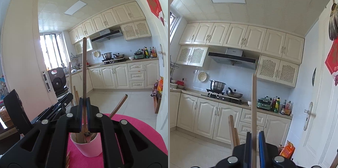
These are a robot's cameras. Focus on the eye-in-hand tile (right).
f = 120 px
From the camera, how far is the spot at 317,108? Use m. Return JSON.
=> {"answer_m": 0.819}
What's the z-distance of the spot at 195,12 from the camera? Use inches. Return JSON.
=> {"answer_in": 78.4}
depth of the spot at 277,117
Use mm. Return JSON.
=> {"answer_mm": 1852}
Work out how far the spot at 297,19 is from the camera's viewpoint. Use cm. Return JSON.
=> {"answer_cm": 172.8}
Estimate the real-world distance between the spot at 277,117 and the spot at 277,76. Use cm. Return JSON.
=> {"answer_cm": 74.8}
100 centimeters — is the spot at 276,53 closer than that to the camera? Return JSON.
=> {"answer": false}
